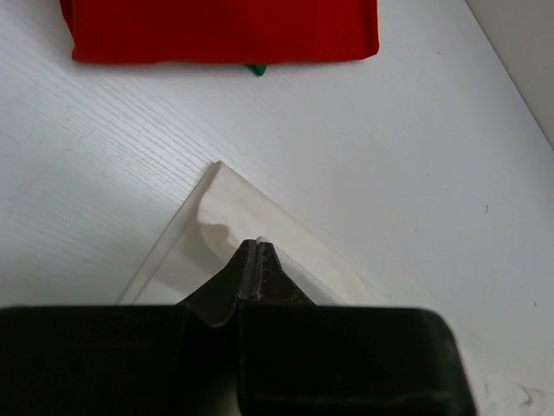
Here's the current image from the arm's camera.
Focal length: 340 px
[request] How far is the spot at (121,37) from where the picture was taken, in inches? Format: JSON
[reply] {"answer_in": 6.9}
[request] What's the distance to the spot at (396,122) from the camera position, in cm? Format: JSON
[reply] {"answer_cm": 32.2}
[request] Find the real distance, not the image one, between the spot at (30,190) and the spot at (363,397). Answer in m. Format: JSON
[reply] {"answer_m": 0.203}
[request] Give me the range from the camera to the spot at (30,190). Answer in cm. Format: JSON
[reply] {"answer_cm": 17.8}
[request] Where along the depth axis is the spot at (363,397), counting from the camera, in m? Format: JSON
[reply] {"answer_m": 0.029}
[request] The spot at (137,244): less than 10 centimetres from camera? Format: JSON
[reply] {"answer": false}
